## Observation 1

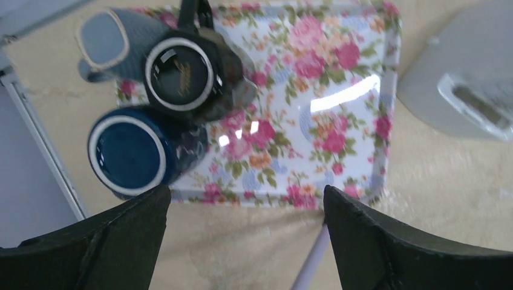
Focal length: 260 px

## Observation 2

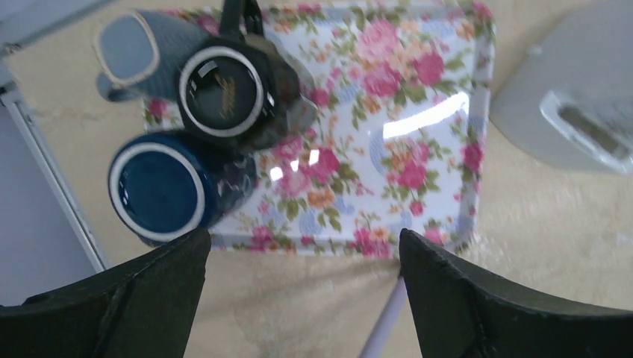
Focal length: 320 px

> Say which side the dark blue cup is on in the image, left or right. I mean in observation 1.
left
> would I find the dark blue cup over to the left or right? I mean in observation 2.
left
